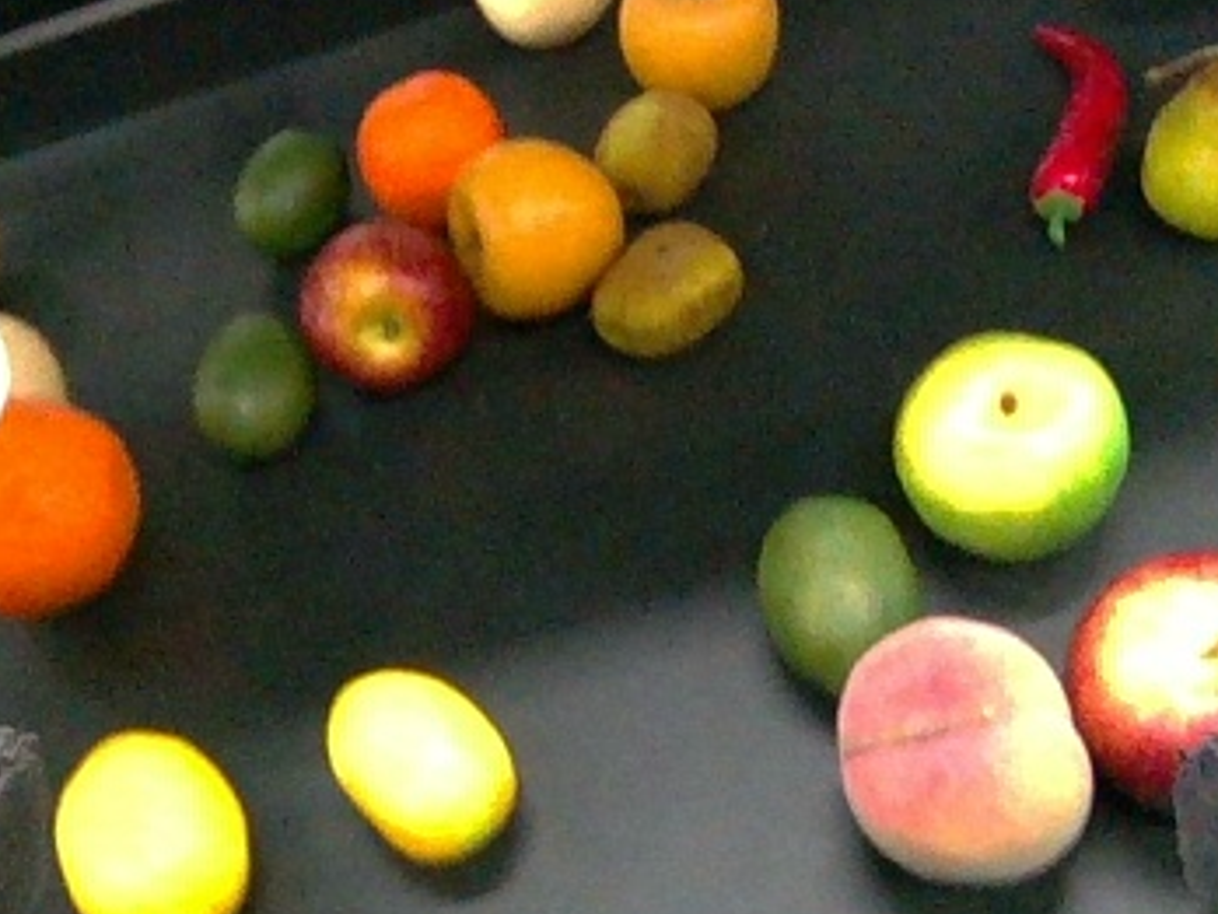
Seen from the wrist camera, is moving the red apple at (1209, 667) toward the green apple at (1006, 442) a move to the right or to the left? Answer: Left.
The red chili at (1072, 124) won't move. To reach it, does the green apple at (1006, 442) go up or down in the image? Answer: Up.
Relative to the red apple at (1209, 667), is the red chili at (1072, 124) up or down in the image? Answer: Up.
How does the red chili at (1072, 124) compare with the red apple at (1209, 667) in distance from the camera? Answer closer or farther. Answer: Farther.
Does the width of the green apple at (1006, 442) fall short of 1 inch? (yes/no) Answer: No.
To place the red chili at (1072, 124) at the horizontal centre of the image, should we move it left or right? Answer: Left.
